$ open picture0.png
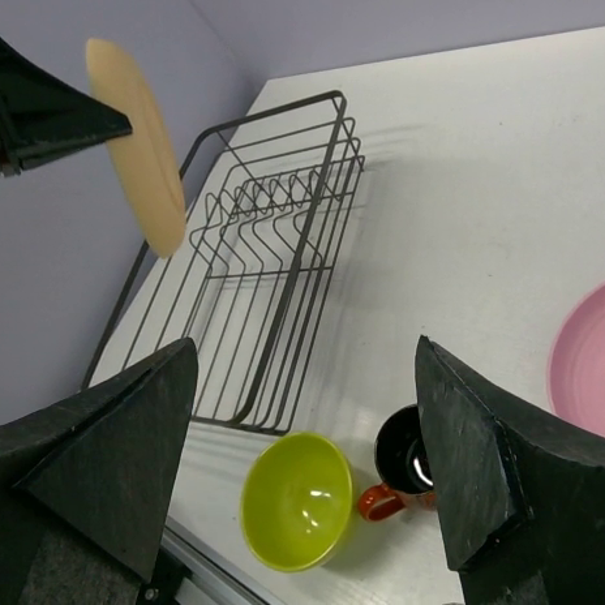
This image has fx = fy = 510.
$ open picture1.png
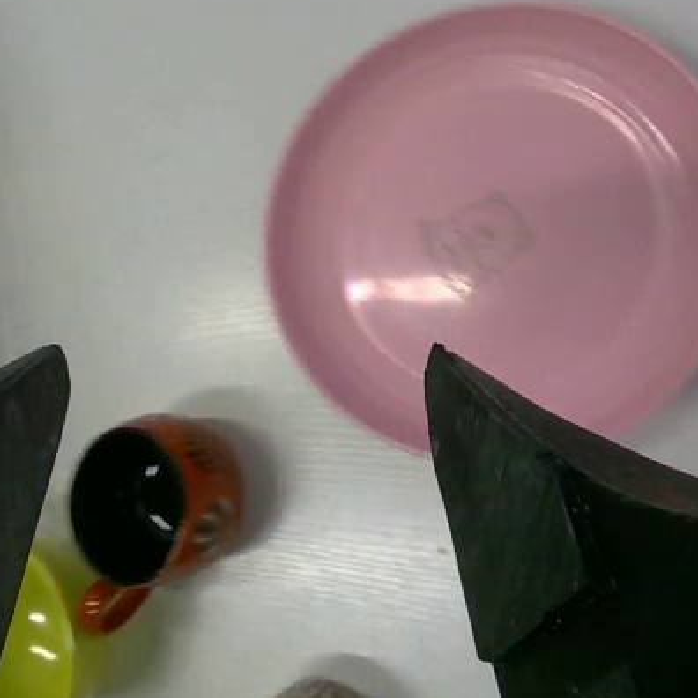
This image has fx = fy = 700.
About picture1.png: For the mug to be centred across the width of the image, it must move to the right.
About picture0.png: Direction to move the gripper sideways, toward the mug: right.
